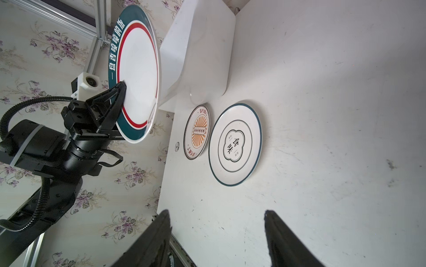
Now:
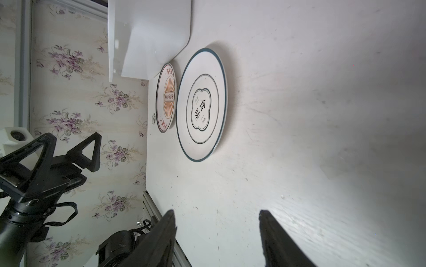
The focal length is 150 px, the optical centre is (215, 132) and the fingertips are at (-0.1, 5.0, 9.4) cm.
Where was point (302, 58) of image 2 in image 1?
[317, 124]
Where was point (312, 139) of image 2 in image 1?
[325, 175]
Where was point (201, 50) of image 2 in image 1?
[239, 104]
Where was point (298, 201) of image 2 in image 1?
[317, 216]
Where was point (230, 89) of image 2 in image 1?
[263, 135]
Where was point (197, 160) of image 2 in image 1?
[229, 184]
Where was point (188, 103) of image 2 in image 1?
[220, 139]
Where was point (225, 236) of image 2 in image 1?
[253, 251]
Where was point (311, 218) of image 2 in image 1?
[325, 228]
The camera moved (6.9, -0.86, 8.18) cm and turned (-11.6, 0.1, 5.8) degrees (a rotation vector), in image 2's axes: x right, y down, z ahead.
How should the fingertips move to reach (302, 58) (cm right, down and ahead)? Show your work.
Match in image 1: (317, 124)
Lens distortion: small, but non-square pixels can throw off triangulation
Estimated depth ≈ 13.5 cm
Right of the camera ≈ 7.9 cm
Down from the camera ≈ -6.2 cm
Offset = (right, down, depth) - fingertips = (7.9, -6.2, 13.5) - (-0.1, 5.0, 9.4) = (8.0, -11.2, 4.1) cm
Between the fingers? no
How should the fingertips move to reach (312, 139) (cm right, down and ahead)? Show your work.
Match in image 1: (325, 175)
Lens distortion: small
Without the rotation = (325, 175) rotated by (11.6, -0.1, -5.8) degrees = (324, 133)
Parallax in x = 324 - 312 = 12 px
Pixels from centre = 324 - 215 = 109 px
Depth = (focal length · move right - pixels from centre · move ahead) / parallax = (150 · 6.9 - 109 · 8.18) / 12 = (1035 - 891.62) / 12 = 143.38 / 12 = 11.9 cm
Right of the camera = (x - centre x) · depth / focal length = (312 - 215) · 11.9 / 150 = 7.7 cm
Down from the camera = (y - centre y) · depth / focal length = (139 - 132) · 11.9 / 150 = 0.6 cm
Offset = (right, down, depth) - fingertips = (7.7, 0.6, 11.9) - (-0.1, 5.0, 9.4) = (7.8, -4.4, 2.5) cm
Between the fingers? no
